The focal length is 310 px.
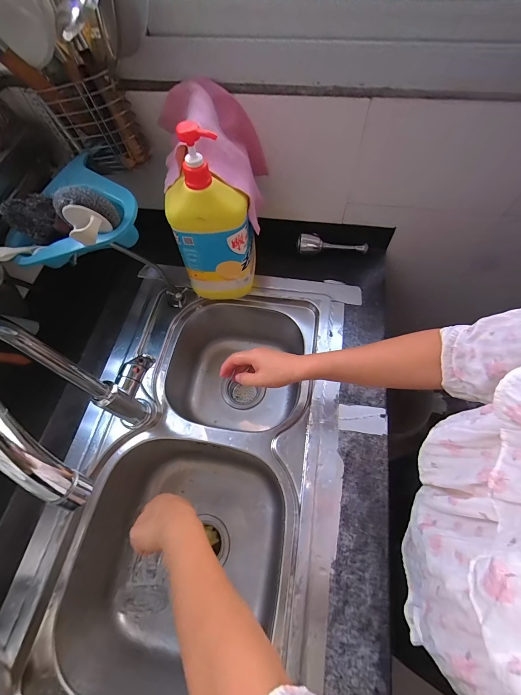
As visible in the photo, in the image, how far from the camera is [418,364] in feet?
1.286

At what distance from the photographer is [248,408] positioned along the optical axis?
0.734 m

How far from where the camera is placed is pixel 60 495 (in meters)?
0.207

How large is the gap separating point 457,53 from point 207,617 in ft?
2.368

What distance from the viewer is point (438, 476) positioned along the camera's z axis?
13.09 inches

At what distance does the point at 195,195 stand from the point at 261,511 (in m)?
0.599

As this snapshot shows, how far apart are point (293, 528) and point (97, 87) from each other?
2.439 ft

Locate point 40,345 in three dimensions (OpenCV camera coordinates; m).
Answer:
(-0.234, -0.003, 0.327)

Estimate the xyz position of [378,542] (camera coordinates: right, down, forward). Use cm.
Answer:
(17.4, 28.7, 45.0)

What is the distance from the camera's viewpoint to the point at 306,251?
2.273ft

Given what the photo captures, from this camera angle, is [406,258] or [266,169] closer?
[266,169]

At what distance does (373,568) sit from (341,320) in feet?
1.373

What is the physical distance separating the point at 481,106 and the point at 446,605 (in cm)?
61.8

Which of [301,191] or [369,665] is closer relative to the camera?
[369,665]

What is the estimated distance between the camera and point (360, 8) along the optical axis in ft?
1.309

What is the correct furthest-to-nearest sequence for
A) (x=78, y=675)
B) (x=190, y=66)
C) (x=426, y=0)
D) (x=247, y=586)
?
(x=247, y=586), (x=190, y=66), (x=78, y=675), (x=426, y=0)

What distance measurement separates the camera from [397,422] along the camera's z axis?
92.7 centimetres

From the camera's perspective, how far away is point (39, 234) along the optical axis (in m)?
0.501

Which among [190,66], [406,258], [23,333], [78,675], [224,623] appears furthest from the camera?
[406,258]

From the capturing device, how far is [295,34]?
1.417 feet

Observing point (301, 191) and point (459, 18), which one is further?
point (301, 191)

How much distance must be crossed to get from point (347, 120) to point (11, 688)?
946 mm

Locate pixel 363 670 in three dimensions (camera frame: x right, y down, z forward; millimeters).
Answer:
(130, 409, 388)
